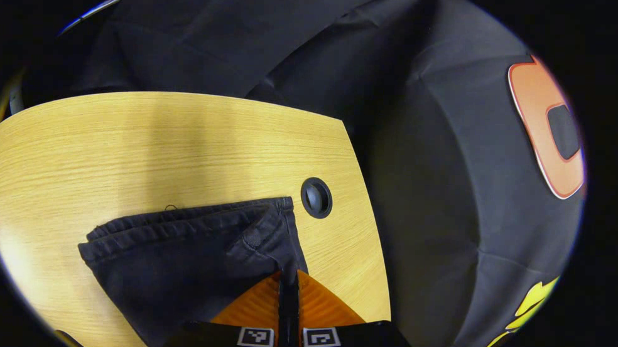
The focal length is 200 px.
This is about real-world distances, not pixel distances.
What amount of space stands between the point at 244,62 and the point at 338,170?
0.293 m

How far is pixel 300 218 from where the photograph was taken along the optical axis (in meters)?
0.193

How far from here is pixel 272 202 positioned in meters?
0.173

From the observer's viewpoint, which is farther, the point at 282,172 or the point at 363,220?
the point at 363,220

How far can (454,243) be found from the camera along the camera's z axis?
0.178 metres

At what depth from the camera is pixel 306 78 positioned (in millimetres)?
321

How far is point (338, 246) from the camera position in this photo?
216 millimetres

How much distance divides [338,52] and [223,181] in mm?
286

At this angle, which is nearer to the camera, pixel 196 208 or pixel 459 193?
pixel 196 208

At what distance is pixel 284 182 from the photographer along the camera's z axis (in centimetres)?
19.8

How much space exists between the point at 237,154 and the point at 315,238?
0.403ft

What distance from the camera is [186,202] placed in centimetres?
12.5

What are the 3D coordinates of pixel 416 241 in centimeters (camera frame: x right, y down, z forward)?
(14.4, 9.6, 22.4)

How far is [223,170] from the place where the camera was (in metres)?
0.157

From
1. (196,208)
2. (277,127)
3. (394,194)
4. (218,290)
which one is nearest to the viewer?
(218,290)

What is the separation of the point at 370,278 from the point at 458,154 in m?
0.219

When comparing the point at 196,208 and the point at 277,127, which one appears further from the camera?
the point at 277,127

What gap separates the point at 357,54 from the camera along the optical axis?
10.00 inches

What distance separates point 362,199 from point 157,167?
258 millimetres

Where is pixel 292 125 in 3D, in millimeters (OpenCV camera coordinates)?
(-19, -67, 239)

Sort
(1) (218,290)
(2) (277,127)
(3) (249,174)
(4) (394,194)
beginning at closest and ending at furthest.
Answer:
(1) (218,290)
(3) (249,174)
(2) (277,127)
(4) (394,194)

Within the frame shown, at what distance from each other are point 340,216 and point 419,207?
103 millimetres

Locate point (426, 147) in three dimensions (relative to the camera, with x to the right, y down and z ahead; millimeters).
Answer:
(138, -38, 207)
